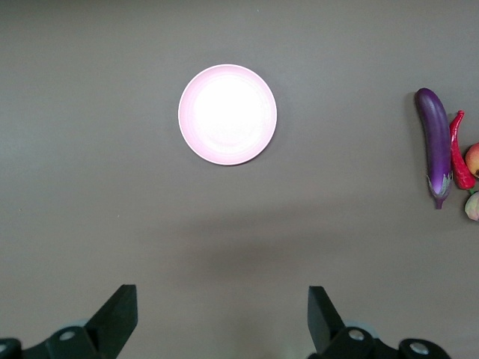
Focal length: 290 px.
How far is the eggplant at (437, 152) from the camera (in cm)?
58.3
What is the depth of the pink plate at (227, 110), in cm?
57.7
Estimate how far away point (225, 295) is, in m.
0.657
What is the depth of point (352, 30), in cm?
57.2
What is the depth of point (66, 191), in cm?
63.6
